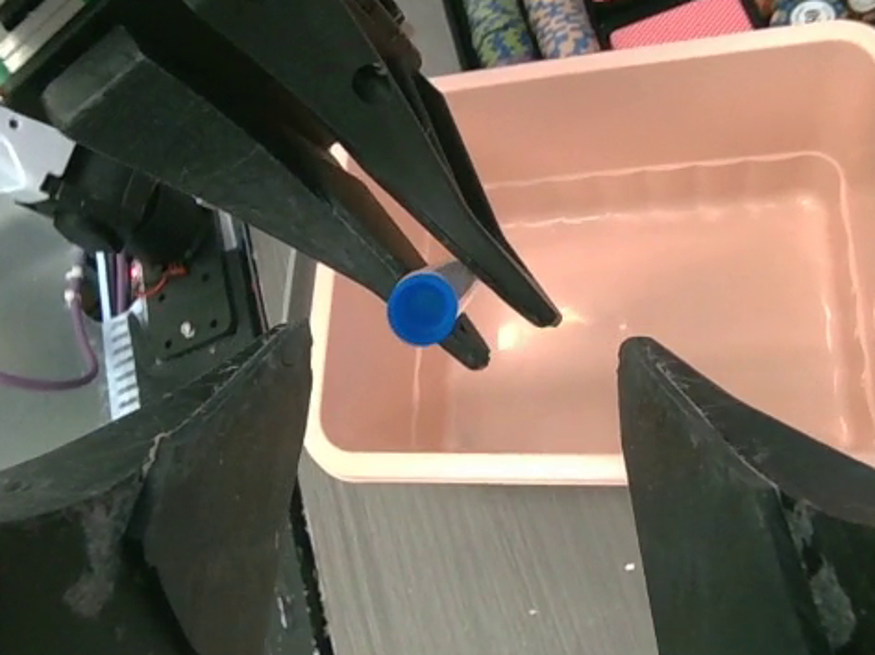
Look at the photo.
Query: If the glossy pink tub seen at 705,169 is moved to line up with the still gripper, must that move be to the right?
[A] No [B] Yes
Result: A
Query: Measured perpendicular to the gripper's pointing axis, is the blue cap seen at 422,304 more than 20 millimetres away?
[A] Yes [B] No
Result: B
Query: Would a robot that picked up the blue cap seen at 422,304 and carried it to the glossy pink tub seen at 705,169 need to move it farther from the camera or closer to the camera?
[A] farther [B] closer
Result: A
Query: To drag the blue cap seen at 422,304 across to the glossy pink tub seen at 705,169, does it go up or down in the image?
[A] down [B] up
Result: B
